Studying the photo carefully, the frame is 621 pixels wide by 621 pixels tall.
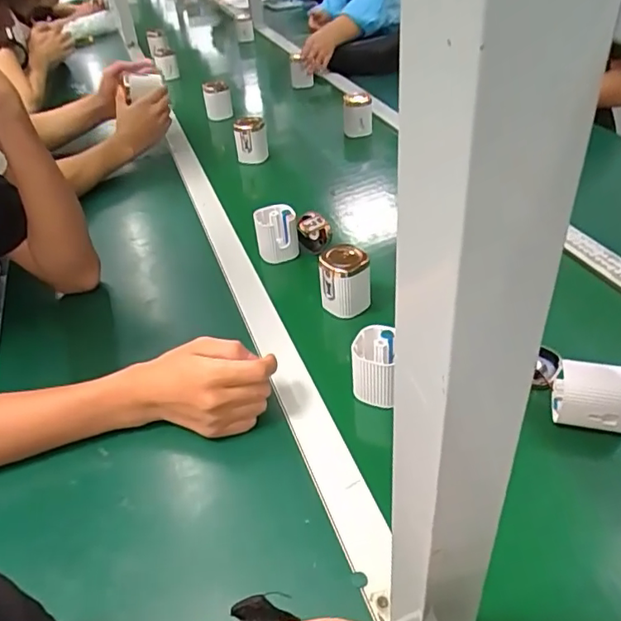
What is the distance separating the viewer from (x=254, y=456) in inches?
21.50

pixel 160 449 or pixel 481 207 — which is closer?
pixel 481 207

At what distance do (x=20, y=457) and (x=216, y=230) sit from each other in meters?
0.462

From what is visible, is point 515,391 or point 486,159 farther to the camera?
point 515,391

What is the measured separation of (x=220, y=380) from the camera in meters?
0.526

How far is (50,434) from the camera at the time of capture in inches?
21.71

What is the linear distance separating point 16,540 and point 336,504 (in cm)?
28.1

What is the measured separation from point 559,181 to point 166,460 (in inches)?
19.26

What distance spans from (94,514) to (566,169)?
0.498 metres

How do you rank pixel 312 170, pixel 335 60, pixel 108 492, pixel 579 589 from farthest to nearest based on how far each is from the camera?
pixel 335 60
pixel 312 170
pixel 108 492
pixel 579 589

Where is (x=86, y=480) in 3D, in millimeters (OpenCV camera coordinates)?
(-215, 163, 541)

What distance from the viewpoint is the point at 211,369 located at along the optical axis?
52.8 cm

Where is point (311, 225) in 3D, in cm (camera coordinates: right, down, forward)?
(0.1, -12.0, 78.8)

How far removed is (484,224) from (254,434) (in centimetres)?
44.4

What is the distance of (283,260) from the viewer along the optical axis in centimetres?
81.4

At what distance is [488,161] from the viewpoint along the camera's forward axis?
0.143 m

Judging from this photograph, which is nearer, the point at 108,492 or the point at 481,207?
the point at 481,207

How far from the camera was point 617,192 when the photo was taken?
1.145 m

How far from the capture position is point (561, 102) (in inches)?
5.48

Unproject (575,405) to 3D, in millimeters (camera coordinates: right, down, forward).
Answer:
(246, 88, 522)

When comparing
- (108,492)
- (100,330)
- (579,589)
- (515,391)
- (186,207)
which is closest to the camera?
(515,391)

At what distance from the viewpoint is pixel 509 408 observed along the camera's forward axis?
0.209 metres

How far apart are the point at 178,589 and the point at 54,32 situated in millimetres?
1716
